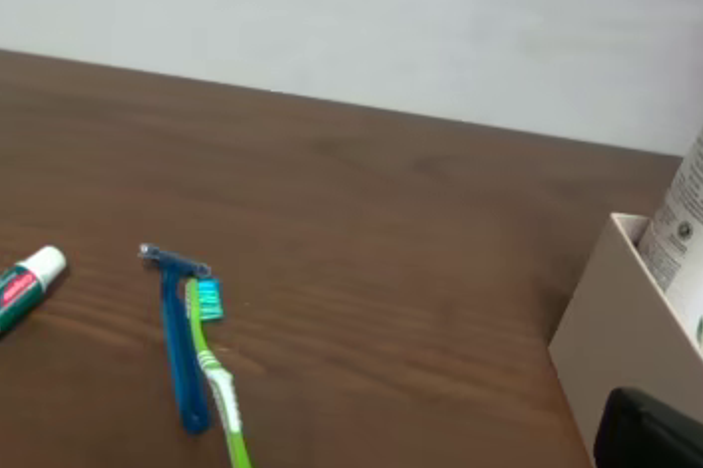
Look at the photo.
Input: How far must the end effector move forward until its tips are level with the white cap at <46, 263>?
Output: Estimated 22.4 cm.
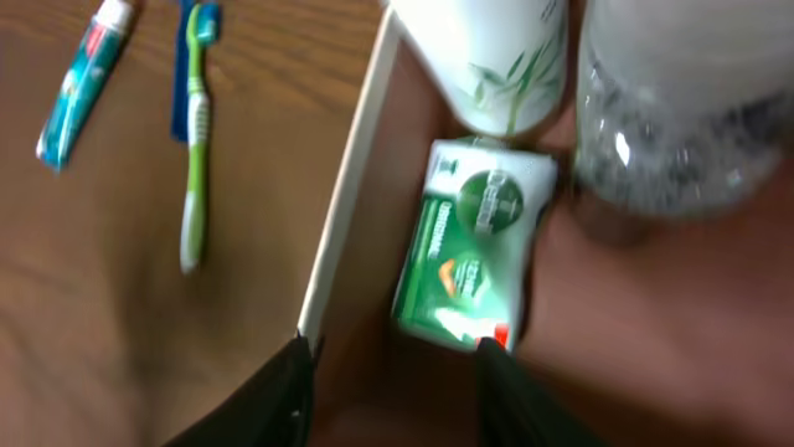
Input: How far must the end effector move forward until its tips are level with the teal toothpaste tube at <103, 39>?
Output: Estimated 25.9 cm.
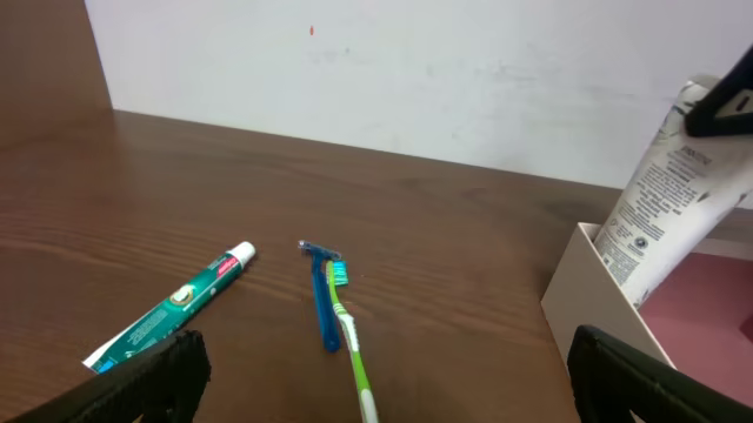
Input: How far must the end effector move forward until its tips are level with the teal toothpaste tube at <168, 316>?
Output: Estimated 14.8 cm.
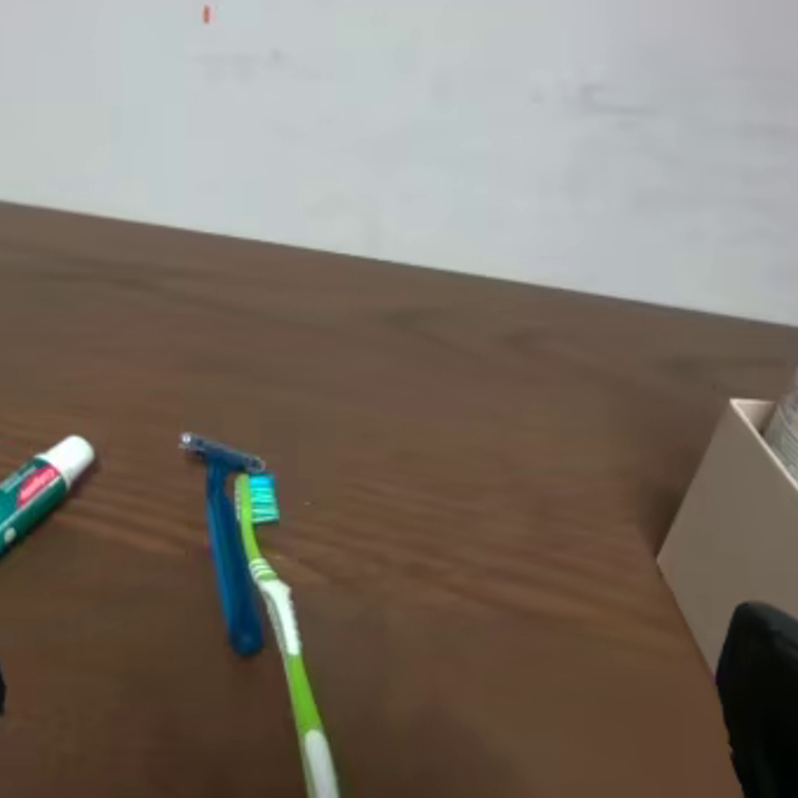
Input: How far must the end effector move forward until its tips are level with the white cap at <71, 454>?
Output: Estimated 22.5 cm.
